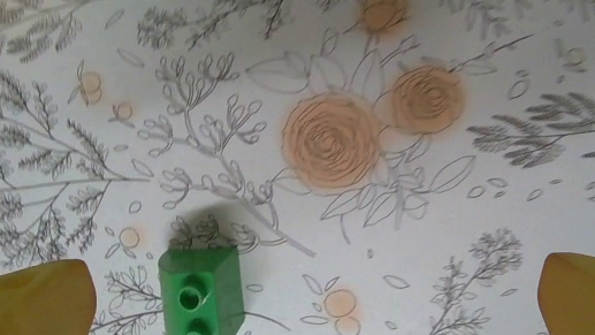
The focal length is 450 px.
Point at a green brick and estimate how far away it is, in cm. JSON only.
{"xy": [199, 279], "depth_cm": 15.9}
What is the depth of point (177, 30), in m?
0.19
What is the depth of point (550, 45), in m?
0.17
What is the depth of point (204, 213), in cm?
18.9
